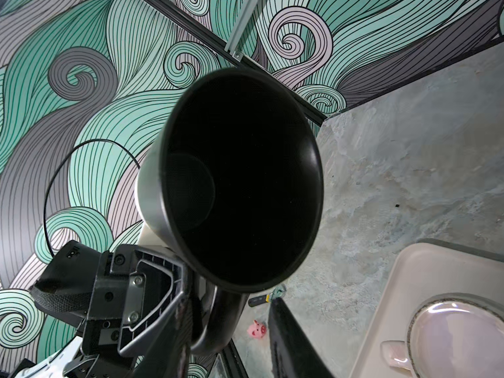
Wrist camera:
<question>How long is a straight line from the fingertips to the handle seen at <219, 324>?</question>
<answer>1.1 cm</answer>
